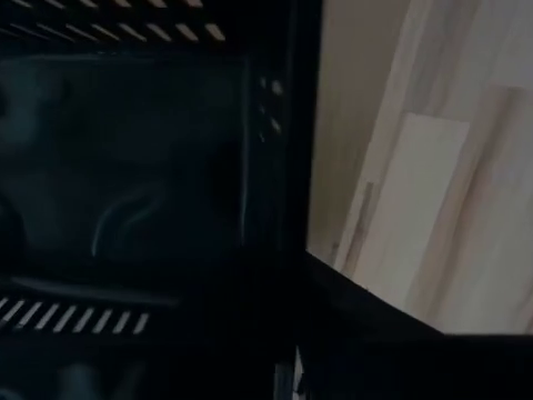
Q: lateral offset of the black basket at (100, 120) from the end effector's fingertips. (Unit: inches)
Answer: 4.1 inches to the left, approximately.
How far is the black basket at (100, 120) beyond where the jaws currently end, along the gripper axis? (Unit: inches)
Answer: Looks like 5.7 inches.
